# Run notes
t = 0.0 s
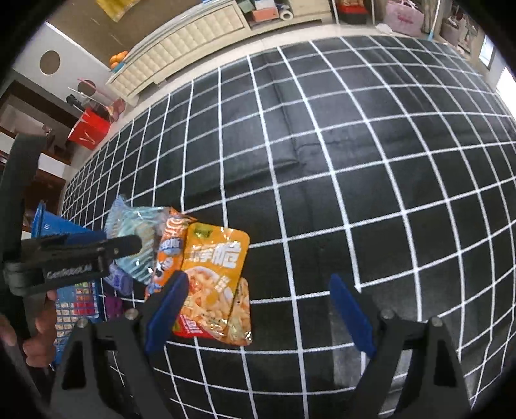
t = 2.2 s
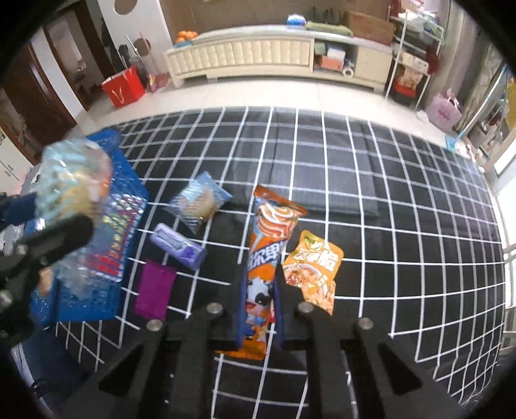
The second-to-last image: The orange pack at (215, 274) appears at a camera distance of 16.3cm.
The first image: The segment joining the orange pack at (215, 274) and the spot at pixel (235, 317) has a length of 4.1cm.
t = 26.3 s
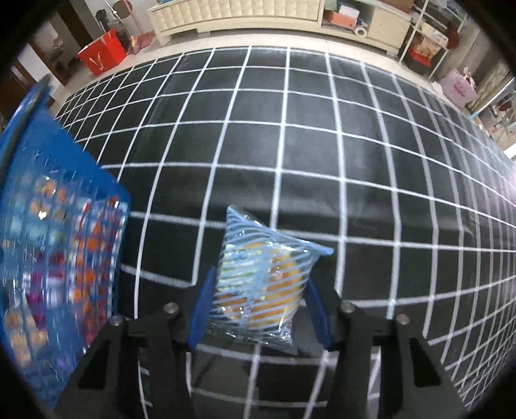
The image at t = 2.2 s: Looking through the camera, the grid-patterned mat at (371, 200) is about 25.4cm away.
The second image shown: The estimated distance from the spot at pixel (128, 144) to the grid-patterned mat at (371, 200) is 50.5cm.
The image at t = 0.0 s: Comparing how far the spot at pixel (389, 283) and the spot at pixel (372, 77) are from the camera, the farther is the spot at pixel (372, 77).
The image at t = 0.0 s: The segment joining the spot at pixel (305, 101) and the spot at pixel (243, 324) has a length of 22.6cm.
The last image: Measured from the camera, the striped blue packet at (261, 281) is 10.7cm away.
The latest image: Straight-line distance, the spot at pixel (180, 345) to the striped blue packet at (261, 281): 5.7cm.
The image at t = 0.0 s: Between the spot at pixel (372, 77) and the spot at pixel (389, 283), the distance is 22.4cm.
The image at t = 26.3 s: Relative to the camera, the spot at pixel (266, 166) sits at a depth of 14.3cm.
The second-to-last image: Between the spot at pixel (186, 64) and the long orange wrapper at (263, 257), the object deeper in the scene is the spot at pixel (186, 64).
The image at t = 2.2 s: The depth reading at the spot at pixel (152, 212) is 27.7cm.
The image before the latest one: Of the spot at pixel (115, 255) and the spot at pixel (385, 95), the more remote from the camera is the spot at pixel (385, 95).
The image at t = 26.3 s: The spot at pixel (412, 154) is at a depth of 14.1cm.
